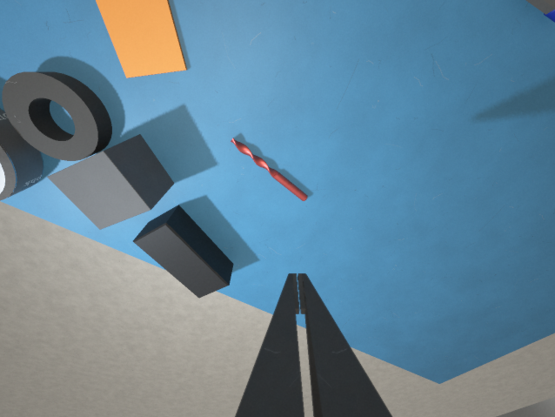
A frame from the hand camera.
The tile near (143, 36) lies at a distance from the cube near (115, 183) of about 4 in.
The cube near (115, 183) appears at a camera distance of 7 in.
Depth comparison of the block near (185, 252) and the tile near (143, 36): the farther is the block.
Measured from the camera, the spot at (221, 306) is 60 in away.
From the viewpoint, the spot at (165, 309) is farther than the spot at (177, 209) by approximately 51 in.
